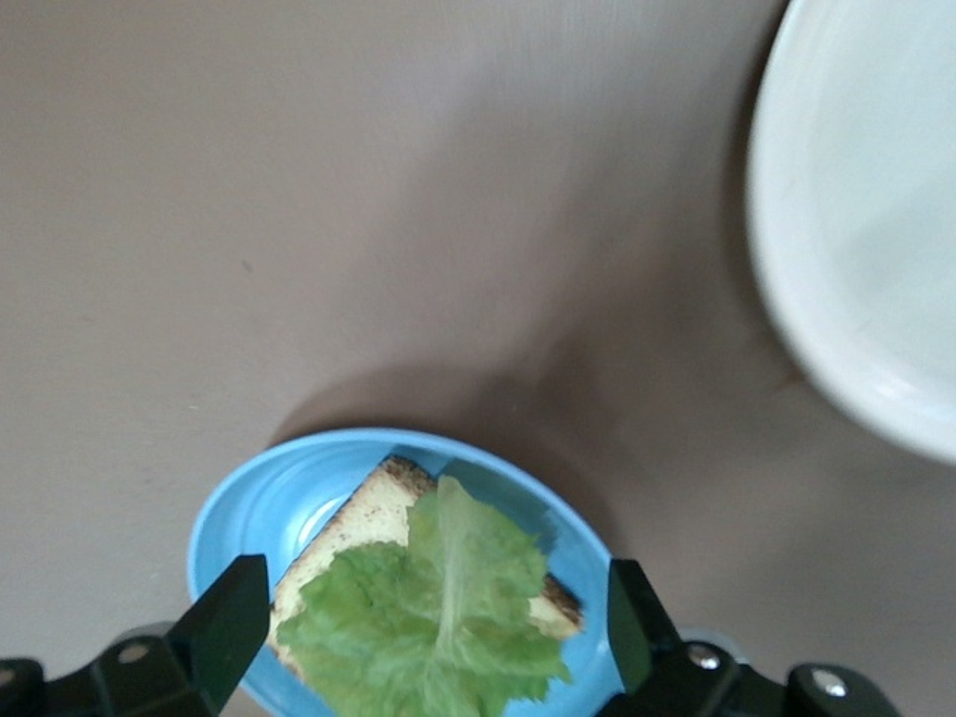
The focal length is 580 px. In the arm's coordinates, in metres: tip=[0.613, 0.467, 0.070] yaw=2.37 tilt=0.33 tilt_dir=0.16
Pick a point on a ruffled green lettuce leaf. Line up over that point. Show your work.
Ruffled green lettuce leaf: pixel (433, 620)
Going straight down, the gripper lands at: (472, 491)
Offset right in the picture ≈ -0.016 m
Offset up in the picture ≈ -0.061 m
Picture right, in the arm's axes = (cos(yaw), sin(yaw)) = (cos(2.37), sin(2.37)) = (-0.717, 0.697)
Picture up, in the arm's axes = (-sin(yaw), cos(yaw)) = (-0.697, -0.717)
Move = offset right · picture right + offset up · picture up = -0.016 · (-0.717, 0.697) + (-0.061) · (-0.697, -0.717) = (0.054, 0.033) m
New position = tip + move = (0.613, 0.467) + (0.054, 0.033) = (0.667, 0.500) m
Distance to move = √(0.054² + 0.033²) = 0.063 m
Lined up already (within 0.02 m)? 0.063 ≥ 0.02, so no
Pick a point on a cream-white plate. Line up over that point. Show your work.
Cream-white plate: pixel (865, 226)
Going straight down, the gripper lands at: (472, 491)
Offset right in the picture ≈ 0.116 m
Offset up in the picture ≈ 0.088 m
Picture right, in the arm's axes = (cos(yaw), sin(yaw)) = (cos(2.37), sin(2.37)) = (-0.717, 0.697)
Picture up, in the arm's axes = (-sin(yaw), cos(yaw)) = (-0.697, -0.717)
Move = offset right · picture right + offset up · picture up = 0.116 · (-0.717, 0.697) + 0.088 · (-0.697, -0.717) = (-0.145, 0.018) m
New position = tip + move = (0.613, 0.467) + (-0.145, 0.018) = (0.468, 0.485) m
Distance to move = √((-0.145)² + 0.018²) = 0.146 m
Lined up already (within 0.02 m)? 0.146 ≥ 0.02, so no
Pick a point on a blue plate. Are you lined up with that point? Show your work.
Blue plate: pixel (238, 516)
Going straight down, the gripper lands at: (472, 491)
Offset right in the picture ≈ -0.109 m
Offset up in the picture ≈ -0.039 m
Picture right, in the arm's axes = (cos(yaw), sin(yaw)) = (cos(2.37), sin(2.37)) = (-0.717, 0.697)
Picture up, in the arm's axes = (-sin(yaw), cos(yaw)) = (-0.697, -0.717)
Move = offset right · picture right + offset up · picture up = -0.109 · (-0.717, 0.697) + (-0.039) · (-0.697, -0.717) = (0.105, -0.048) m
New position = tip + move = (0.613, 0.467) + (0.105, -0.048) = (0.718, 0.419) m
Distance to move = √(0.105² + (-0.048)²) = 0.115 m
Lined up (within 0.02 m)? 0.115 ≥ 0.02, so no
